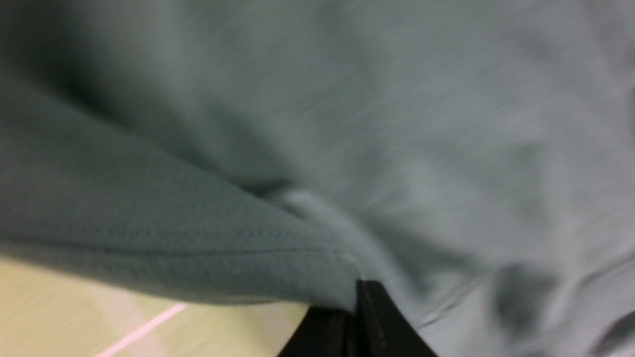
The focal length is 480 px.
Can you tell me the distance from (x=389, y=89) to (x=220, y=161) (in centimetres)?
6.6

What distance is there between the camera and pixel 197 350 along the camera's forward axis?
0.17 meters

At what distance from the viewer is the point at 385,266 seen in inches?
7.17

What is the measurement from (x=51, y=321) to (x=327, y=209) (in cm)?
9.5

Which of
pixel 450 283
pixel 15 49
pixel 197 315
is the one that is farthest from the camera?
pixel 450 283

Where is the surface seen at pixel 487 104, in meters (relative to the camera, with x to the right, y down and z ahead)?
(0.067, -0.029, 0.189)

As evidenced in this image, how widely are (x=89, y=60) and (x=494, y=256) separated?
163 millimetres

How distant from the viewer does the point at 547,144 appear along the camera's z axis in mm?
197

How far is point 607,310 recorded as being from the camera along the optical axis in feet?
0.70

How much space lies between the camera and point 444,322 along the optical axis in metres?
0.19

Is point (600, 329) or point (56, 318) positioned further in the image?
point (600, 329)

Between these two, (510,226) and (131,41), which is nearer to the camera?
(131,41)

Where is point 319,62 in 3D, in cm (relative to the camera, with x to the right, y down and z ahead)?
(0.1, -4.0, 16.7)

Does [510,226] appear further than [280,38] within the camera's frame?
Yes

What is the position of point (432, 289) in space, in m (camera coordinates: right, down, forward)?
(0.046, 0.044, 0.189)

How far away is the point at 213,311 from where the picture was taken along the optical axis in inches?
6.48

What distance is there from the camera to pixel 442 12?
6.80 inches

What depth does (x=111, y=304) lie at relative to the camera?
156 mm

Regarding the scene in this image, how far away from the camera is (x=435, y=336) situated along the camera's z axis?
0.19m

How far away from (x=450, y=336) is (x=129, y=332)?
12.1 cm

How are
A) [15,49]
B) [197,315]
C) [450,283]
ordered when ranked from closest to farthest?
[15,49] < [197,315] < [450,283]

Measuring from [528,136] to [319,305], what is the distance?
136 mm

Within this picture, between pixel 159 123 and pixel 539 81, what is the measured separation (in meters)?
0.14
